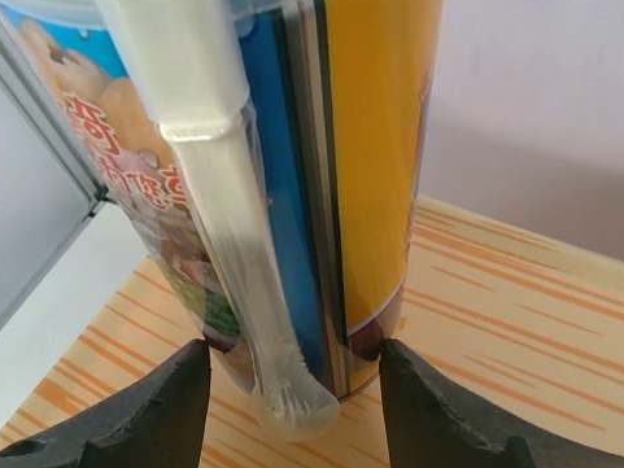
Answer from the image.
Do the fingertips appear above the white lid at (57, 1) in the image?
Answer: no
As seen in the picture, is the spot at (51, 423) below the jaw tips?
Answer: yes
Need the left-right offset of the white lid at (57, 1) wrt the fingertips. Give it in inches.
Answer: left by 1.0 in
